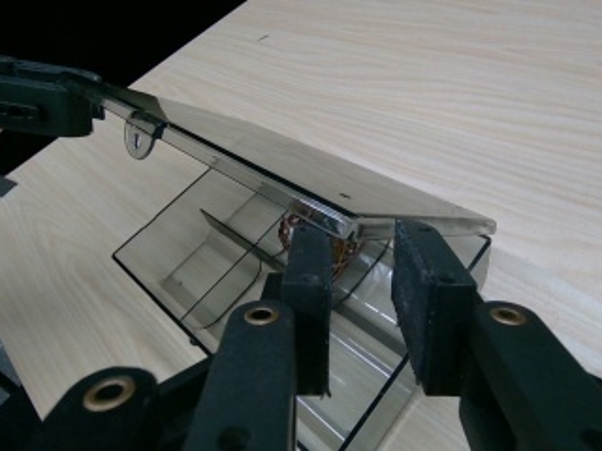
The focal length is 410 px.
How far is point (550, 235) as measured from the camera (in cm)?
22.4

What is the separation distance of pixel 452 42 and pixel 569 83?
116 millimetres

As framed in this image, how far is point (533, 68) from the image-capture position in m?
0.31

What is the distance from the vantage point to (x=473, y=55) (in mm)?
347

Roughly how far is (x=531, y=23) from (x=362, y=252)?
0.28m

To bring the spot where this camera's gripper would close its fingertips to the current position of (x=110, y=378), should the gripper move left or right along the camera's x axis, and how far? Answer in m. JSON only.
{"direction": "left", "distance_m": 0.043}

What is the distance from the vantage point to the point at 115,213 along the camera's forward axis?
1.180ft

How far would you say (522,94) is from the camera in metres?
0.30

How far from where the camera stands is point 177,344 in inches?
10.14

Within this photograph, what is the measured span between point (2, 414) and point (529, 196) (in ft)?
1.46

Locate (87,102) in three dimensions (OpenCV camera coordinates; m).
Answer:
(-0.101, -0.059, 0.200)

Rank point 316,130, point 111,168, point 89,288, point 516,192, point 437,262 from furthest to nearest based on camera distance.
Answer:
point 111,168, point 316,130, point 89,288, point 516,192, point 437,262

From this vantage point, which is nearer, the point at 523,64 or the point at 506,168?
the point at 506,168

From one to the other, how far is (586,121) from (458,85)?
100 millimetres

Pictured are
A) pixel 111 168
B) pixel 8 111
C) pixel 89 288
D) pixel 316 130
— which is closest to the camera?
pixel 8 111

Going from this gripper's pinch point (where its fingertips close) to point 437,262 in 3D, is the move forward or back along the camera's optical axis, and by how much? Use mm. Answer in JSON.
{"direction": "back", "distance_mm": 34}

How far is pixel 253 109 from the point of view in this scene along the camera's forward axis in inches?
15.59

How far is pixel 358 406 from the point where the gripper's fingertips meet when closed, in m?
0.12

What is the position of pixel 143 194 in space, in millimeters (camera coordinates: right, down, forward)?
(-136, -27, 364)

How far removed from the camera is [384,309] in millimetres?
227

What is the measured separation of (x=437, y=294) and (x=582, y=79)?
1.029ft

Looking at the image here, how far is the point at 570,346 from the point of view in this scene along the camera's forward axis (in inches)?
7.35

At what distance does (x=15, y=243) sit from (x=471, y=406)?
0.42 metres

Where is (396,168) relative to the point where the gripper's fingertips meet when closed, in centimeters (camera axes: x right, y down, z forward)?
(5.3, -5.0, 18.0)

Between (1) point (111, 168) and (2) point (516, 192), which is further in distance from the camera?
(1) point (111, 168)

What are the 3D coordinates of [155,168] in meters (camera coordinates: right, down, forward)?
(-0.133, -0.053, 0.383)

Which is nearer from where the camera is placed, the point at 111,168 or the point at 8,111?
the point at 8,111
